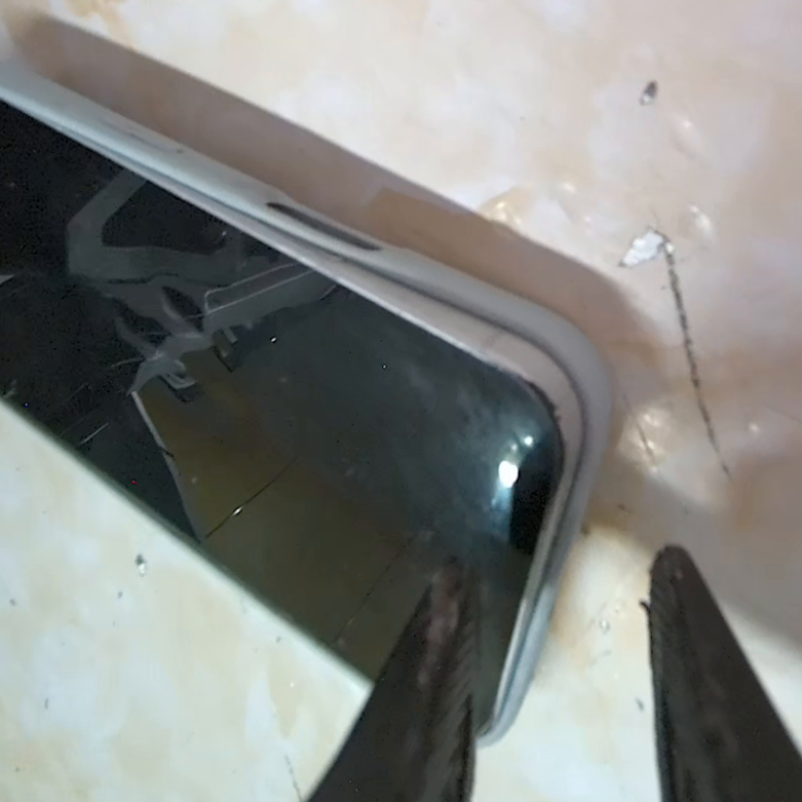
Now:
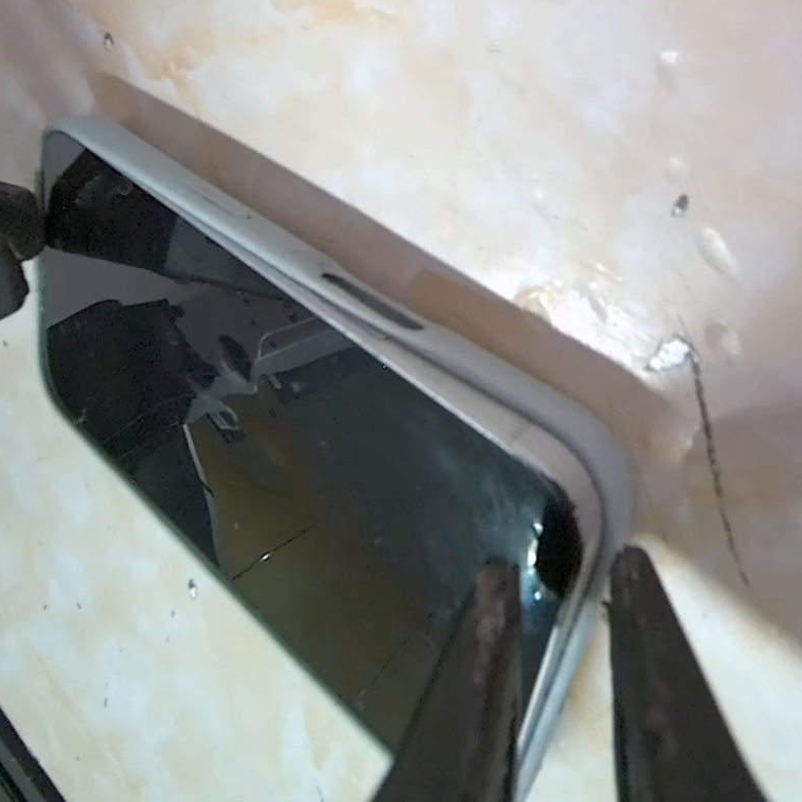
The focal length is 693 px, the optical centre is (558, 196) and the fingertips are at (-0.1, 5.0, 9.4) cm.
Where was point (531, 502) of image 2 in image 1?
[509, 408]
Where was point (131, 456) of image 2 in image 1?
[73, 428]
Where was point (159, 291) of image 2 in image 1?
[91, 249]
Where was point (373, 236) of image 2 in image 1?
[328, 159]
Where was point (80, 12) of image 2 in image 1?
out of view
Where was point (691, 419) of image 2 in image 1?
[666, 312]
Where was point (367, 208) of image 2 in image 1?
[321, 130]
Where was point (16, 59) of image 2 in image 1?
out of view
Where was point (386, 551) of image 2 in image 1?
[355, 483]
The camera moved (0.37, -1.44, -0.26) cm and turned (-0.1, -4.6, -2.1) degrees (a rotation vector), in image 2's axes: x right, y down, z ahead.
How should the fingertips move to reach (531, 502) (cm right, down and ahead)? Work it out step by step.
In image 1: (509, 408)
Lens distortion: small
Corrected for the turn = (509, 408) rotated by (0.1, 4.6, 2.1) degrees = (557, 405)
Shift in y = 405 - 502 = -97 px
Pixels from centre = 405 - 196 = 209 px
Depth = (focal length × move down - pixels from centre × move ahead) / shift = (693 × (-1.44) - 209 × (-0.26)) / (-97) = (-997.92 - (-54.34)) / (-97) = -943.58 / (-97) = 9.7 cm
Right of the camera ≈ -0.4 cm
Down from the camera ≈ 4.0 cm
Offset = (right, down, depth) - fingertips = (-0.4, 4.0, 9.7) - (-0.1, 5.0, 9.4) = (-0.3, -1.0, 0.3) cm
Between the fingers? maybe
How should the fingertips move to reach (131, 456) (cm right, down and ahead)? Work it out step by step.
In image 1: (73, 428)
Lens distortion: small
Corrected for the turn = (73, 428) rotated by (0.1, 4.6, 2.1) degrees = (144, 399)
Shift in y = 399 - 456 = -57 px
Pixels from centre = 399 - 196 = 203 px
Depth = (focal length × move down - pixels from centre × move ahead) / shift = (693 × (-1.44) - 203 × (-0.26)) / (-57) = (-997.92 - (-52.78)) / (-57) = -945.14 / (-57) = 16.6 cm
Right of the camera ≈ -10.2 cm
Down from the camera ≈ 5.8 cm
Offset = (right, down, depth) - fingertips = (-10.2, 5.8, 16.6) - (-0.1, 5.0, 9.4) = (-10.1, 0.8, 7.2) cm
Between the fingers? no
